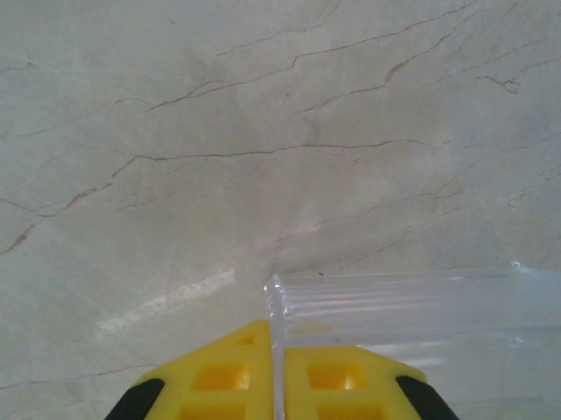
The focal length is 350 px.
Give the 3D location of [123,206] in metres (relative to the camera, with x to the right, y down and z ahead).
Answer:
(-0.051, -0.002, 0.115)

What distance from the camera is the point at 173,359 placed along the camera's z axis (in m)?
0.136

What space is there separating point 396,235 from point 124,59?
0.118m

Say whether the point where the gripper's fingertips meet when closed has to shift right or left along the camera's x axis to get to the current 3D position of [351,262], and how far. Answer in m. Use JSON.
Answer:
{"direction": "right", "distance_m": 0.030}

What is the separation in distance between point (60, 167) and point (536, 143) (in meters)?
0.184

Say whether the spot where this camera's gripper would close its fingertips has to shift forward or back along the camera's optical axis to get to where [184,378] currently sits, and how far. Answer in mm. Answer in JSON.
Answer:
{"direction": "back", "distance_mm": 28}

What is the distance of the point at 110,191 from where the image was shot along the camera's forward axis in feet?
0.369

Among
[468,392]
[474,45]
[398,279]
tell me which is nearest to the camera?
[474,45]

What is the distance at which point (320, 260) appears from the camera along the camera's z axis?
0.453 feet

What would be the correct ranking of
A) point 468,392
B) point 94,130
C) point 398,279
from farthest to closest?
point 468,392 → point 398,279 → point 94,130

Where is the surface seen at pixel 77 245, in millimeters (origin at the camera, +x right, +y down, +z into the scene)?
(-67, 12, 115)

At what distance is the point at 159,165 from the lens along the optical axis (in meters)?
0.113

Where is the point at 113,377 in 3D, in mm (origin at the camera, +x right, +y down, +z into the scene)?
(-63, 65, 133)

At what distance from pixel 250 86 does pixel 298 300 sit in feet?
0.275

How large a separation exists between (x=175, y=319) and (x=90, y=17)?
10.4 cm

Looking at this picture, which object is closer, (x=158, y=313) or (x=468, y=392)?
(x=158, y=313)

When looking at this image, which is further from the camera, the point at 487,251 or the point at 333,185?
the point at 487,251

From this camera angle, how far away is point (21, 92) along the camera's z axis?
0.099 m

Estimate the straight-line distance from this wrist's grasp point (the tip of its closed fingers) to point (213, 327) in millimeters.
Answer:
52

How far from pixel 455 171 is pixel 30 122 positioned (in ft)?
0.500

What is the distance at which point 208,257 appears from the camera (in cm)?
12.7

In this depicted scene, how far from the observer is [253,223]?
0.417ft

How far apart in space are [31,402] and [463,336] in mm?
185

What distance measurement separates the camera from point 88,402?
134mm

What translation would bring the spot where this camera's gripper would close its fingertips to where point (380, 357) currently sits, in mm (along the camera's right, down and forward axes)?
(21, -5, -22)

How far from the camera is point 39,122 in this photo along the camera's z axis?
4.01 inches
